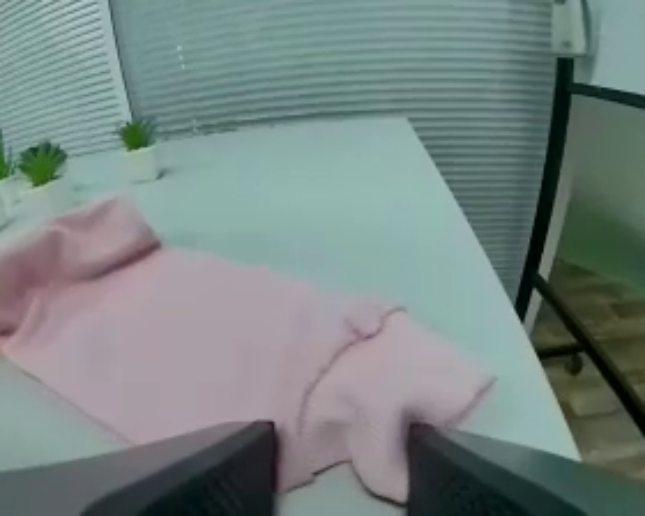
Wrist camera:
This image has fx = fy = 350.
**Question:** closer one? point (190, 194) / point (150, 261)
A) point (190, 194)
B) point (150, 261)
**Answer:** B)

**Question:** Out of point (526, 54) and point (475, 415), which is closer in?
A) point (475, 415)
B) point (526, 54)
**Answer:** A)

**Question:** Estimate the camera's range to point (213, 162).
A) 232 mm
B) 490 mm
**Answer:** B)

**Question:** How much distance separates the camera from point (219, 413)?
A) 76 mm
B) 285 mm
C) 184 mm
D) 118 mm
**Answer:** D)

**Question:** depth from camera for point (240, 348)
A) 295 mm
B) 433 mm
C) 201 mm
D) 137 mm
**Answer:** D)

